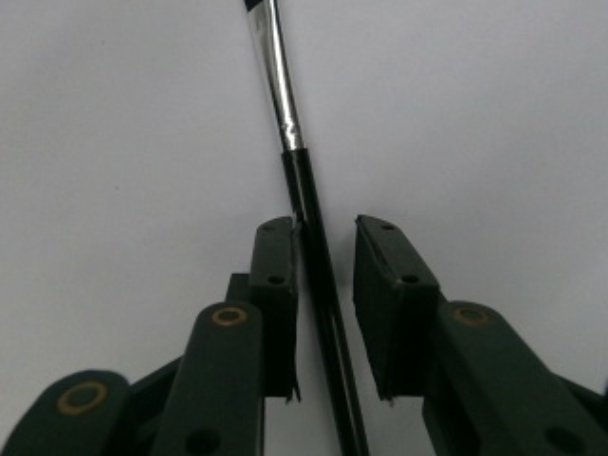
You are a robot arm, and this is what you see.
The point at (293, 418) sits 118 millimeters from the camera.
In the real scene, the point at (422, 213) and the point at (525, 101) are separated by 41 millimeters, point to point.
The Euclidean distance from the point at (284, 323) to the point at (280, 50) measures 77 millimeters.
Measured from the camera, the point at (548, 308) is 117 millimeters away.
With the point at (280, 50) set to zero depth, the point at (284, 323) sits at -40 millimeters.
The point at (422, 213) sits 116 millimeters from the camera.
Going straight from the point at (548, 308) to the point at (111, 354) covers 124 millimeters.
